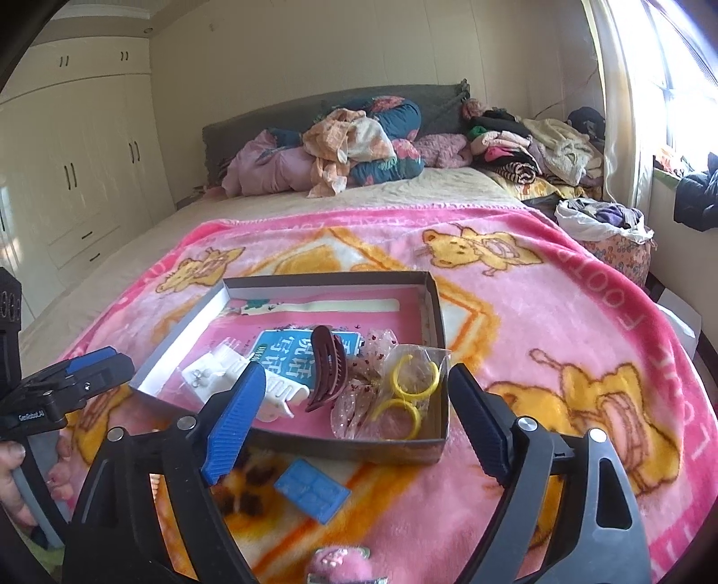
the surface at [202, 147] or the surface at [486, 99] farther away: The surface at [202, 147].
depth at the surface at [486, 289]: 34 centimetres.
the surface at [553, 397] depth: 19 centimetres.
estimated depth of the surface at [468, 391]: 9 centimetres.
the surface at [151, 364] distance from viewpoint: 24 centimetres.
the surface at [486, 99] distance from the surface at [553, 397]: 233 centimetres.
